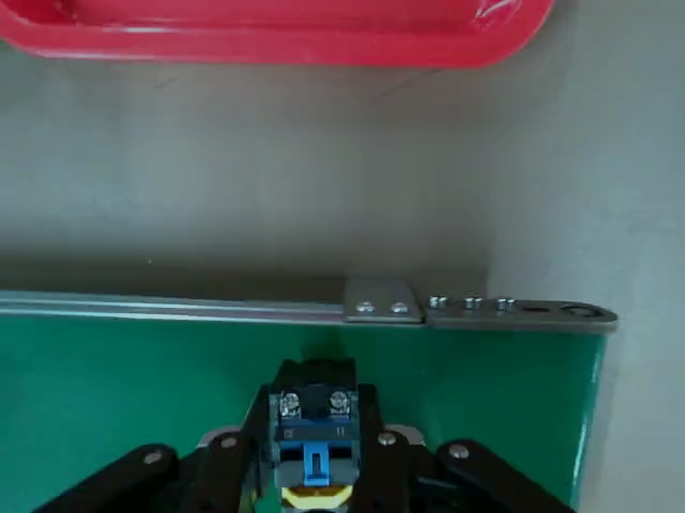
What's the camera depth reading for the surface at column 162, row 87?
219 millimeters.
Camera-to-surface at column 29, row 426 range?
189 millimeters.
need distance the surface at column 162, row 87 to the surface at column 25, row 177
96 millimeters.
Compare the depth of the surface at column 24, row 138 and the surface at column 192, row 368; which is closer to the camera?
The surface at column 192, row 368.
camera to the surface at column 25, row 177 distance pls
233 millimeters.
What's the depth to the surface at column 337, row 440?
131 millimeters.
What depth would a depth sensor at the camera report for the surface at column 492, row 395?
177 millimeters.
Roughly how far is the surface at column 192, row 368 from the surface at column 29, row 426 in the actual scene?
84 millimeters.
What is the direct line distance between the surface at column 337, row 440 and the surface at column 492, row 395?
81 millimeters.
